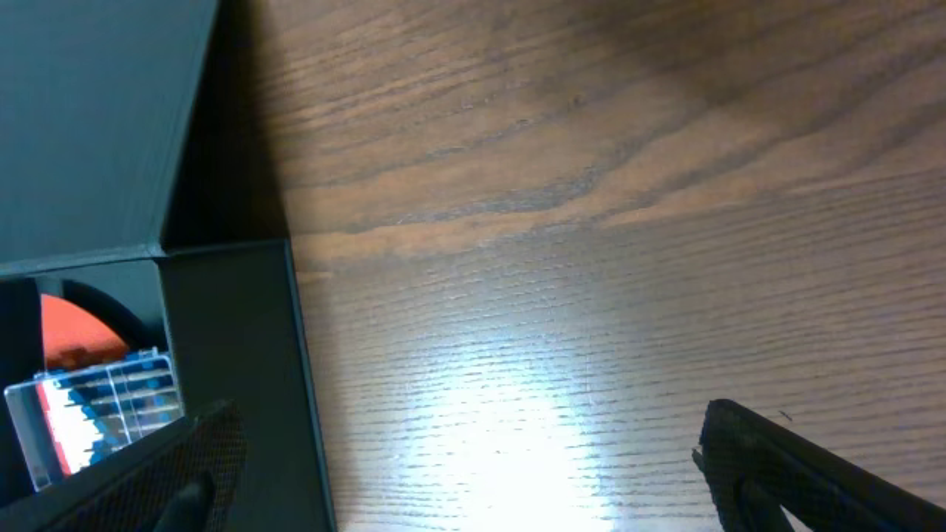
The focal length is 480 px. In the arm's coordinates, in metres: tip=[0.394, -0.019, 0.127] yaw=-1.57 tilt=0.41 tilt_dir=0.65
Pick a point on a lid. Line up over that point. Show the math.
Lid: pixel (99, 56)
Where the gripper would land: (545, 308)
Gap right in the image ≈ -0.227 m
Gap up in the image ≈ 0.124 m
Image right, in the arm's axes = (cos(yaw), sin(yaw)) = (cos(-1.57), sin(-1.57)) = (0.001, -1.000)
Image up, in the arm's axes = (-sin(yaw), cos(yaw)) = (1.000, 0.001)
Move = gap right × image right + gap up × image up = -0.227 × (0.001, -1.000) + 0.124 × (1.000, 0.001) = (0.124, 0.227) m
New position = tip + move = (0.394, -0.019) + (0.124, 0.227) = (0.518, 0.208) m
Distance to move = √(0.124² + 0.227²) = 0.259 m
Lined up before the move (within 0.02 m)? 0.259 ≥ 0.02, so no
